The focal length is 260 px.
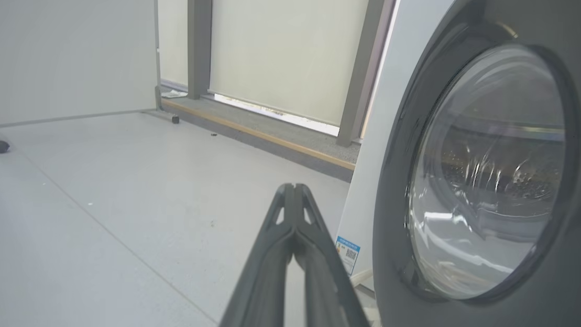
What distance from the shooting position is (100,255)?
722 millimetres

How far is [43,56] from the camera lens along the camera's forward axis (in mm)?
1270

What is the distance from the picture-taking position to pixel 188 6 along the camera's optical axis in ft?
5.91

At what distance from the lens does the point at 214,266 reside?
0.75 metres

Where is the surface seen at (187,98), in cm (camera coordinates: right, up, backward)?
(-84.3, 53.2, -213.0)

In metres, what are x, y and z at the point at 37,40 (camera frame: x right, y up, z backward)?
(-1.231, 0.598, -1.224)

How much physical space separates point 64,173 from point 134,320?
845 millimetres

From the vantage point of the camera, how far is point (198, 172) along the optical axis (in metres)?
1.26

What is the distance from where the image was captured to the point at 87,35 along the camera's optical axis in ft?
4.49

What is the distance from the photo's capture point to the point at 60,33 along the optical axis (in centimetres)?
128.0

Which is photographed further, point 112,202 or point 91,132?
point 91,132

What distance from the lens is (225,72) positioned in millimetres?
2009

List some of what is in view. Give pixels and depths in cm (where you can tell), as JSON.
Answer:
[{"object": "castor", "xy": [0, 147]}, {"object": "raised wooden-edged ledge", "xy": [259, 132], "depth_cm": 163.0}]

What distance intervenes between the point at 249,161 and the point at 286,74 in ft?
2.18

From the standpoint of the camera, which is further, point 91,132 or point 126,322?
point 91,132

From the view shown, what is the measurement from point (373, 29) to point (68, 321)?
1.50 m

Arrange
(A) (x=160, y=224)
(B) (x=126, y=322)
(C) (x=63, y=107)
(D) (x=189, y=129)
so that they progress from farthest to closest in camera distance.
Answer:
(D) (x=189, y=129) > (C) (x=63, y=107) > (A) (x=160, y=224) > (B) (x=126, y=322)

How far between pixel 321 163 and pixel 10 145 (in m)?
1.56
